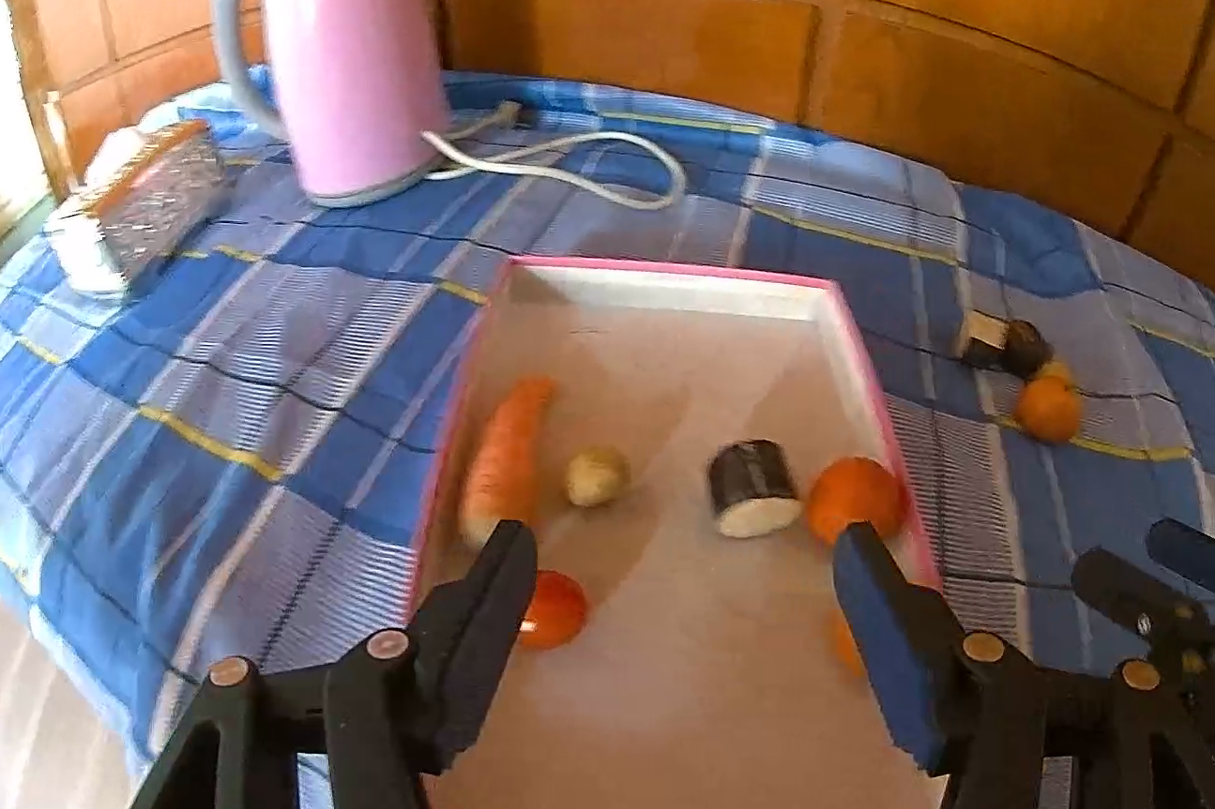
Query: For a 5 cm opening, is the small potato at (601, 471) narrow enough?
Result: yes
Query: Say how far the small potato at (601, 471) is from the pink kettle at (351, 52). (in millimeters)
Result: about 362 mm
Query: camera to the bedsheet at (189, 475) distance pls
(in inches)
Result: about 8.5 in
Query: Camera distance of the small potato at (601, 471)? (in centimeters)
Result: about 22.2 cm
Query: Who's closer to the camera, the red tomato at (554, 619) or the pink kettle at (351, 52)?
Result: the red tomato
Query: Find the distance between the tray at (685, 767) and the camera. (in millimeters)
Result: about 164 mm
